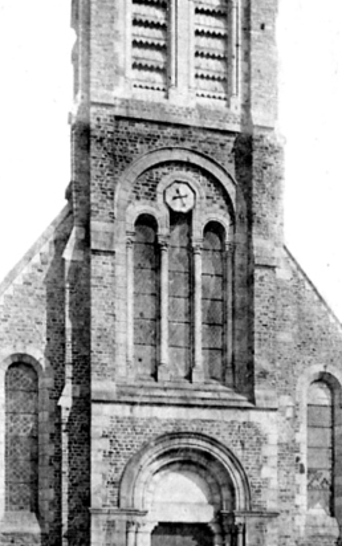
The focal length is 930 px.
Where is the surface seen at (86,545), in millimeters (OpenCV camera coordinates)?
(-1587, 5139, 17352)

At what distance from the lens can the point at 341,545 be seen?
19188 mm

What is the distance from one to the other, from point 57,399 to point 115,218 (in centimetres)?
374

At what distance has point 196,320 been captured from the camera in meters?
18.6

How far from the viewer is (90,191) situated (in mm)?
18302

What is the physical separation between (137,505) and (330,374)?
5225 mm

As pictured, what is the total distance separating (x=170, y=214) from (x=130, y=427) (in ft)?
14.5

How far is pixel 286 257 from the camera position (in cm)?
1967

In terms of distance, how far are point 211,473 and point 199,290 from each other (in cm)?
362

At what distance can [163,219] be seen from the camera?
740 inches

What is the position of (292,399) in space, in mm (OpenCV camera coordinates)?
(2476, 2584, 18986)

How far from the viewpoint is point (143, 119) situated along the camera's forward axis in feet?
62.0

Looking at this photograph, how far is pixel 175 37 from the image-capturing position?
762 inches

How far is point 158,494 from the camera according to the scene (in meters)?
17.8

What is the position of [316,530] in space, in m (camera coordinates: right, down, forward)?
(3.00, 5.32, 19.07)

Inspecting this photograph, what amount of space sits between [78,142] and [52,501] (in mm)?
7087

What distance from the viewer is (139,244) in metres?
18.8

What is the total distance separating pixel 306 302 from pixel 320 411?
2.33 m
